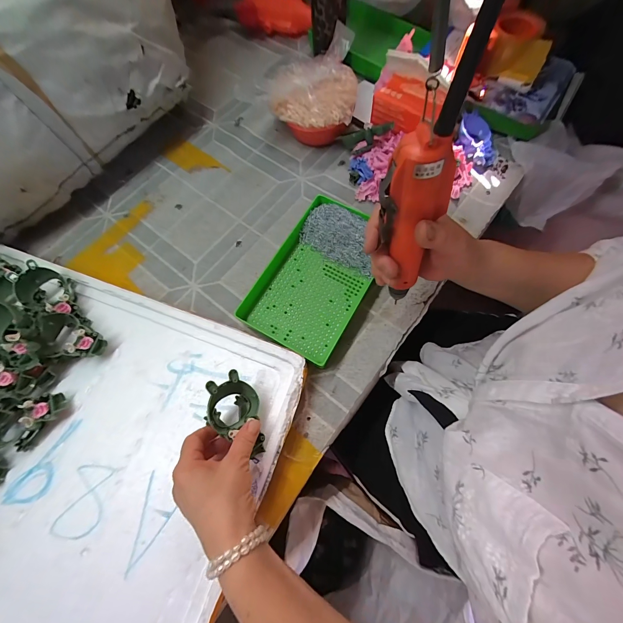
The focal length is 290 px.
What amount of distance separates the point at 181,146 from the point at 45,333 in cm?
41.0

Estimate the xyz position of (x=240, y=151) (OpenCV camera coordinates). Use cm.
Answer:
(-13.7, -30.9, 55.8)

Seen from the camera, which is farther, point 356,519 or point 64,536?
point 356,519

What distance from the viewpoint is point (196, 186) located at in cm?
53.4

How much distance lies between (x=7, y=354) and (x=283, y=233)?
40.3 cm

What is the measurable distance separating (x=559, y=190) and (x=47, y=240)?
88.8cm

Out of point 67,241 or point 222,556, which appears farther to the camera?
point 67,241

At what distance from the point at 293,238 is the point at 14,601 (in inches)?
21.62

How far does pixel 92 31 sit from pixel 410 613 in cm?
98.8

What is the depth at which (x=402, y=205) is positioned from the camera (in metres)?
0.22

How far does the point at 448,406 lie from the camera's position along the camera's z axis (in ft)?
1.20

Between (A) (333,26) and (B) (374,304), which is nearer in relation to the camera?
(B) (374,304)

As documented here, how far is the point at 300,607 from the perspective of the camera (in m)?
0.23

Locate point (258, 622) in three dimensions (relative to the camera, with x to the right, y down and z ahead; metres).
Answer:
(-0.040, 0.234, 0.217)

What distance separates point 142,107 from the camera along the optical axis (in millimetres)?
475

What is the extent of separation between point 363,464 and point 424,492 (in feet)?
0.35

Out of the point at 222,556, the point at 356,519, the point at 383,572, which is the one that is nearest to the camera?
the point at 222,556

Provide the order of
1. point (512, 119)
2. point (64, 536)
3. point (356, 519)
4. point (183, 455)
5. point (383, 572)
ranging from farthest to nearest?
point (383, 572) → point (512, 119) → point (356, 519) → point (64, 536) → point (183, 455)

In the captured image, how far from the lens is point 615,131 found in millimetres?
539

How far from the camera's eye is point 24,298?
0.41 m

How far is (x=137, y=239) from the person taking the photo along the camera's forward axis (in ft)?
1.66

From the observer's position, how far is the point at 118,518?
0.34m

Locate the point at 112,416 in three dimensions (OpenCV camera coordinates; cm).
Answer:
(-26.1, 13.8, 38.1)
